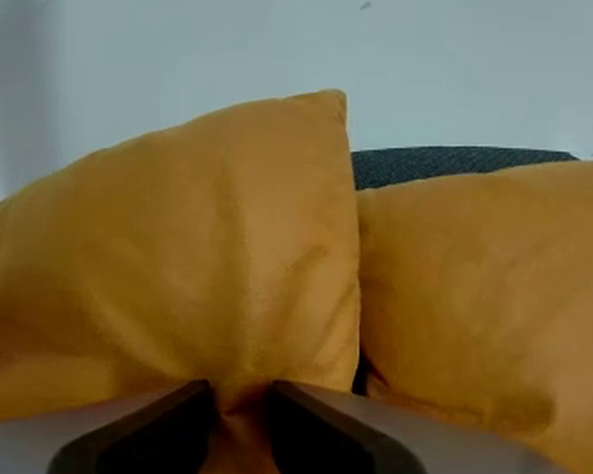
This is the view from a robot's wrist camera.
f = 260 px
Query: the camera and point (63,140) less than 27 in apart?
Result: Yes.
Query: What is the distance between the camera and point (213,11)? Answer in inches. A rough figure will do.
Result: 10
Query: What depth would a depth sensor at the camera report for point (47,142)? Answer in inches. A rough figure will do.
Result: 11
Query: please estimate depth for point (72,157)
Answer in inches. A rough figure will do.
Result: 12
